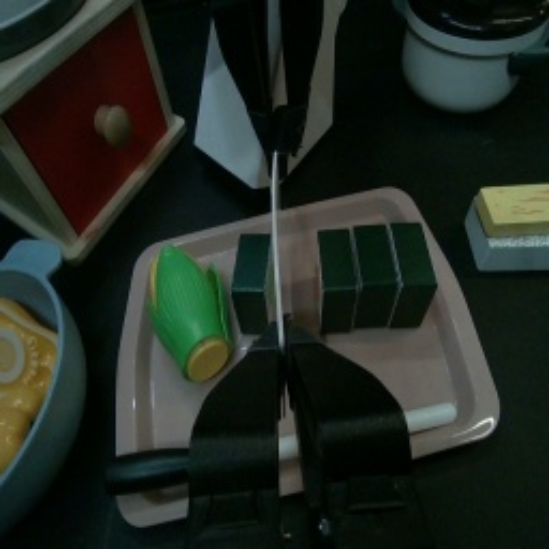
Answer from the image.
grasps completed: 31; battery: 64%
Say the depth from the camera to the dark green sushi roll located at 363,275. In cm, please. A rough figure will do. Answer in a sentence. The dark green sushi roll located at 363,275 sits 20 centimeters from the camera.
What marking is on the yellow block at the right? It has small reddish-brown streaks on its top.
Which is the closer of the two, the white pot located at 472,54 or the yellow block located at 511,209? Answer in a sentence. Of the white pot located at 472,54 and the yellow block located at 511,209, the camera is closer to the yellow block.
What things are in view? Tray, toy corn, dark green blocks, bowl, pot, wooden box, black-handled utensil, yellow block
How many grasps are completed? 31 grasps
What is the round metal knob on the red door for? The knob is wooden, not metal; it's likely for pulling the door open.
